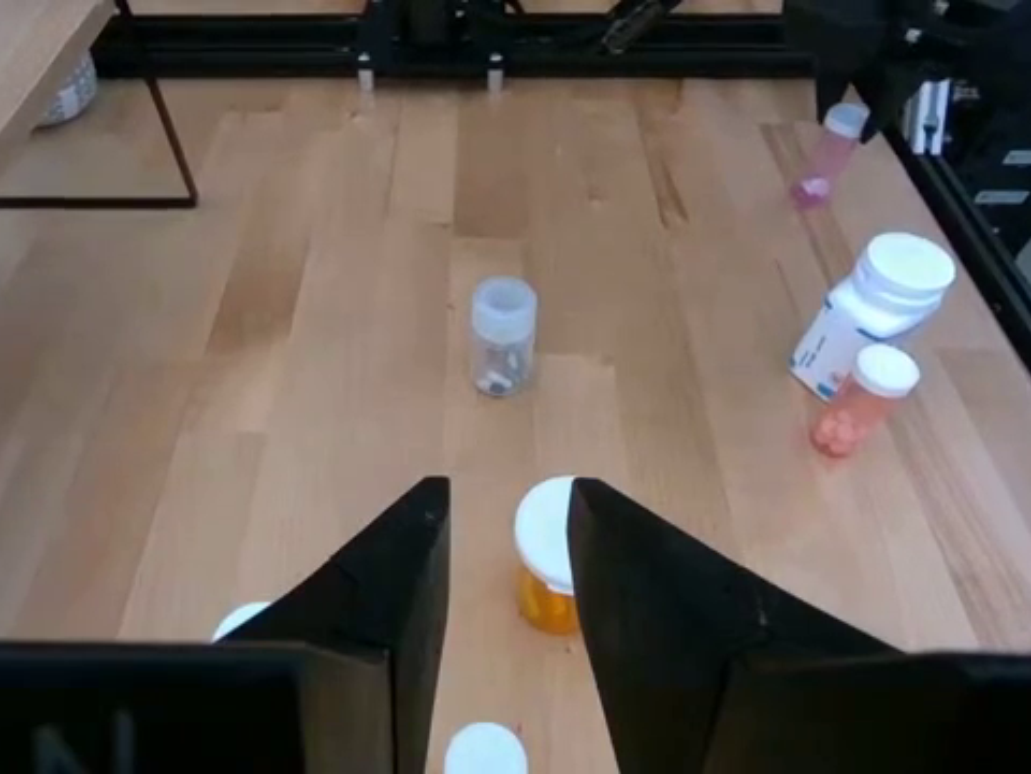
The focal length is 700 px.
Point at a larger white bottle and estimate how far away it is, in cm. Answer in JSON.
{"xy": [883, 299], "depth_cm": 32.6}
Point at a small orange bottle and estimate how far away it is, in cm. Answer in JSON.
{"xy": [883, 377], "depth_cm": 31.2}
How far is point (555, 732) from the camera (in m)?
0.281
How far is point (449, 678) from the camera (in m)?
0.295
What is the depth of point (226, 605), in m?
0.317
